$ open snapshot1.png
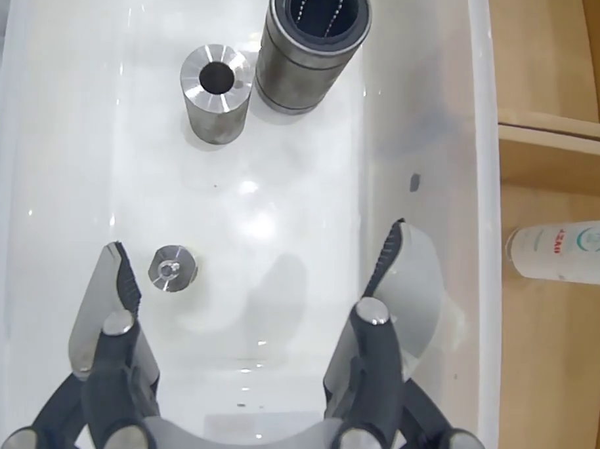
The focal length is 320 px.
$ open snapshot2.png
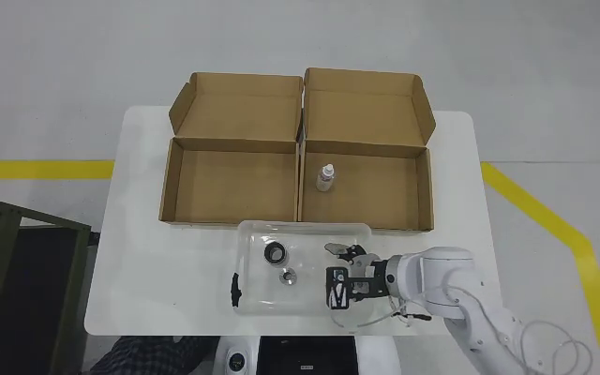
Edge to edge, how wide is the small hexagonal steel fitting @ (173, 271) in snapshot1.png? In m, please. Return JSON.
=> {"estimate_m": 0.024}
